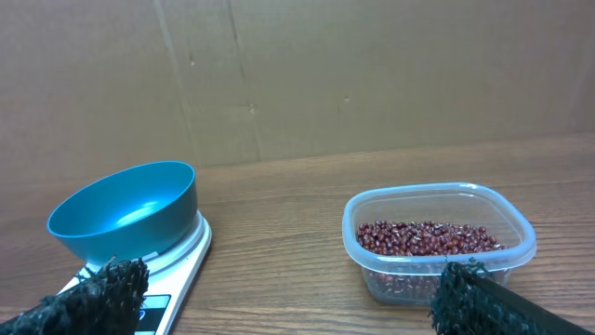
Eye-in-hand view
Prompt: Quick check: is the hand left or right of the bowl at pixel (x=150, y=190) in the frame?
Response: right

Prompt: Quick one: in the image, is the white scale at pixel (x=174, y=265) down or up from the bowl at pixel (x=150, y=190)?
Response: down

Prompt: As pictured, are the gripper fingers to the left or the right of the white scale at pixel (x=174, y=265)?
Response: right

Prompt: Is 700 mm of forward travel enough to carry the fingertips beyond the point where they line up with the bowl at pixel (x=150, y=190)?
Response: yes

